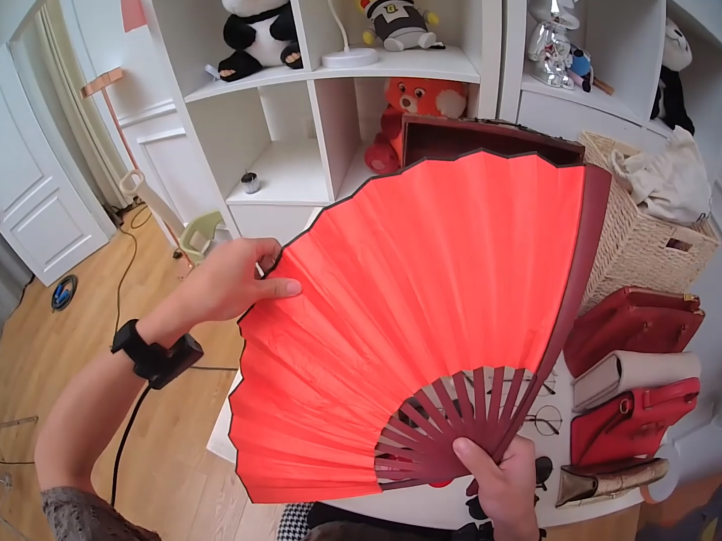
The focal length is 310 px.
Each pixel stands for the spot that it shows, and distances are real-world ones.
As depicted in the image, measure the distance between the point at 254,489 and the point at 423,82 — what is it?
2.787ft

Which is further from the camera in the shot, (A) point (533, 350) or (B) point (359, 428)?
(B) point (359, 428)

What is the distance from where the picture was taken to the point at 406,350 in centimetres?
27.1

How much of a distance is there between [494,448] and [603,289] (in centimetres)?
40.8

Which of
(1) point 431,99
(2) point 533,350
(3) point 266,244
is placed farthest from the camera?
(1) point 431,99

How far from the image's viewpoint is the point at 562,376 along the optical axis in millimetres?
458

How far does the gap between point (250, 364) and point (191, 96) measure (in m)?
0.669

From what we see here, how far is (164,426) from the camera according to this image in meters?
1.036

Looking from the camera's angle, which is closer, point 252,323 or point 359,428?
point 359,428

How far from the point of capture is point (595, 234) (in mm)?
216

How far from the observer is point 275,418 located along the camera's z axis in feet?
1.025

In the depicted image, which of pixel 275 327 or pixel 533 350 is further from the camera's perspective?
pixel 275 327

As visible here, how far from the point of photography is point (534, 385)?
0.223m

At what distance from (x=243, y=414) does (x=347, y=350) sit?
16.9 cm

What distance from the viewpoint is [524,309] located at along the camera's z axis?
238 mm

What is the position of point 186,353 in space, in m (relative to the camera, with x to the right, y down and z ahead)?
(-0.174, 0.084, 0.269)

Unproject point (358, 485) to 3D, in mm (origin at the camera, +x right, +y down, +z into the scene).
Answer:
(2, 233, 280)

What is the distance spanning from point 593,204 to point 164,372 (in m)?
0.434

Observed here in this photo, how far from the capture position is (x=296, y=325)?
0.306 meters

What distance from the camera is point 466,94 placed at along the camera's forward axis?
65.1 cm

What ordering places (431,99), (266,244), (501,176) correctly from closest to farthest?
(501,176), (266,244), (431,99)

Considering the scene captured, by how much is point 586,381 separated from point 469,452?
33.7 centimetres

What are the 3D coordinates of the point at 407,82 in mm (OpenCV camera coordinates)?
(120, -452, 648)
